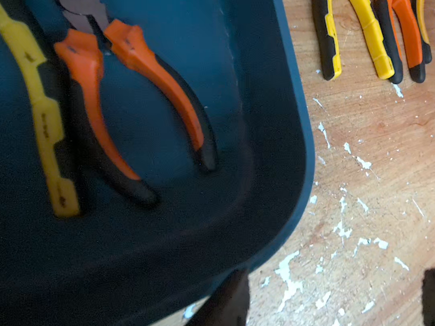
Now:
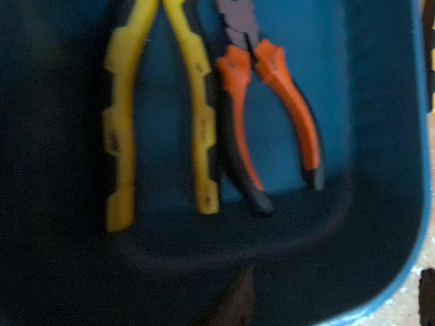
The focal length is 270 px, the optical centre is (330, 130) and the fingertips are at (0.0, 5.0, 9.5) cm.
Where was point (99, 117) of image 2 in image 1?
out of view
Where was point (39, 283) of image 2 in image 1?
out of view
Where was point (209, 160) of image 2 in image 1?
[58, 156]
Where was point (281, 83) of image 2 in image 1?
[143, 63]
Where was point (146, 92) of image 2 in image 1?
out of view
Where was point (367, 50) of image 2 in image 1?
[241, 21]
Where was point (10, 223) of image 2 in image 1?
out of view
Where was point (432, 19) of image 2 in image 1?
out of view
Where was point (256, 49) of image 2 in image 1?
[105, 31]
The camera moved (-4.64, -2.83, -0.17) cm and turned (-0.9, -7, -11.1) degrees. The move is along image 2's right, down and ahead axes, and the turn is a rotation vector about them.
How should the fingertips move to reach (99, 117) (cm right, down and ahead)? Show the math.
In image 1: out of view, so can't triangulate
Estimated depth ~ 12.5 cm
Right of the camera = (x - centre x) * depth / focal length = (99 - 330) * 12.5 / 270 = -10.7 cm
Down from the camera = (y - centre y) * depth / focal length = (117 - 130) * 12.5 / 270 = -0.6 cm
From the fingertips = (right, down, depth) - fingertips = (-10.7, -0.6, 12.5) - (0.0, 5.0, 9.5) = (-10.7, -5.6, 3.0) cm
Would the fingertips close on that exact spot? no
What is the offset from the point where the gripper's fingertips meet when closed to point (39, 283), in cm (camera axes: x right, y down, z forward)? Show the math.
In image 1: out of view, so can't triangulate
Estimated depth ~ 8.6 cm
Right of the camera ~ -9.3 cm
Down from the camera ~ 4.6 cm
From the fingertips = (right, down, depth) - fingertips = (-9.3, 4.6, 8.6) - (0.0, 5.0, 9.5) = (-9.3, -0.4, -0.9) cm
Would the fingertips close on that exact spot? no
